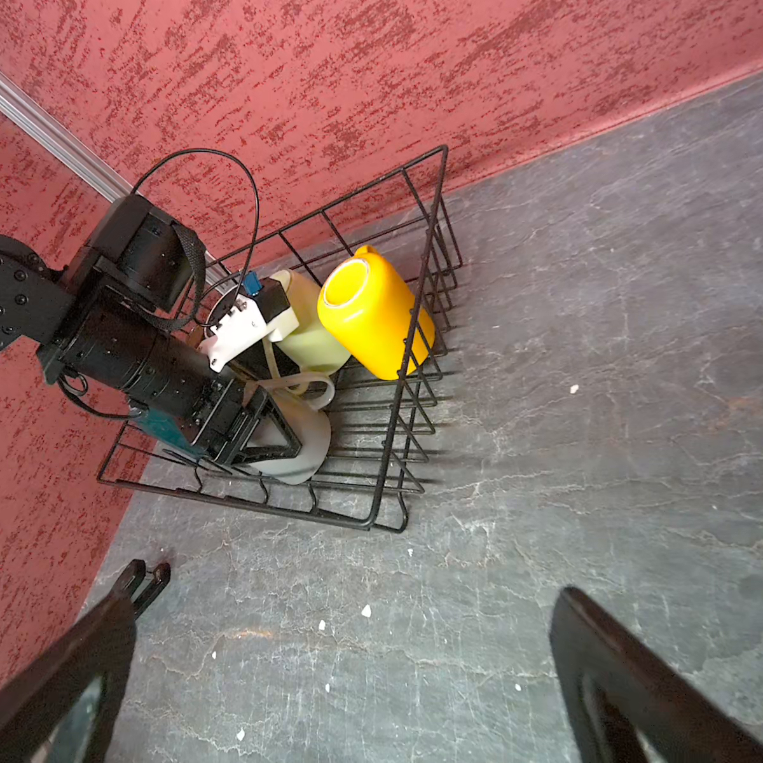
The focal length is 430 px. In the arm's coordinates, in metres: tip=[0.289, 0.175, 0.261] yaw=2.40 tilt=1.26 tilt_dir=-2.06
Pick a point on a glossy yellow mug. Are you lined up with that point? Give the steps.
Glossy yellow mug: pixel (367, 300)
Spot straight below the gripper: (611, 712)
Offset right in the picture ~ -0.065 m
Offset up in the picture ~ 0.259 m
Picture right, in the arm's axes = (cos(yaw), sin(yaw)) = (cos(2.40), sin(2.40)) = (-0.737, 0.675)
Picture up, in the arm's axes = (-sin(yaw), cos(yaw)) = (-0.675, -0.737)
Move = offset right * picture right + offset up * picture up = -0.065 * (-0.737, 0.675) + 0.259 * (-0.675, -0.737) = (-0.127, -0.235) m
New position = tip + move = (0.289, 0.175) + (-0.127, -0.235) = (0.162, -0.060) m
Distance to move = sqrt((-0.127)**2 + (-0.235)**2) = 0.267 m
Lined up (within 0.02 m)? 0.267 >= 0.02, so no
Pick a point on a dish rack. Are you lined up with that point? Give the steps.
Dish rack: pixel (358, 491)
Spot straight below the gripper: (611, 712)
Offset right in the picture ~ -0.165 m
Offset up in the picture ~ 0.173 m
Picture right, in the arm's axes = (cos(yaw), sin(yaw)) = (cos(2.40), sin(2.40)) = (-0.737, 0.675)
Picture up, in the arm's axes = (-sin(yaw), cos(yaw)) = (-0.675, -0.737)
Move = offset right * picture right + offset up * picture up = -0.165 * (-0.737, 0.675) + 0.173 * (-0.675, -0.737) = (0.005, -0.239) m
New position = tip + move = (0.289, 0.175) + (0.005, -0.239) = (0.294, -0.064) m
Distance to move = sqrt(0.005**2 + (-0.239)**2) = 0.239 m
Lined up (within 0.02 m)? 0.239 >= 0.02, so no
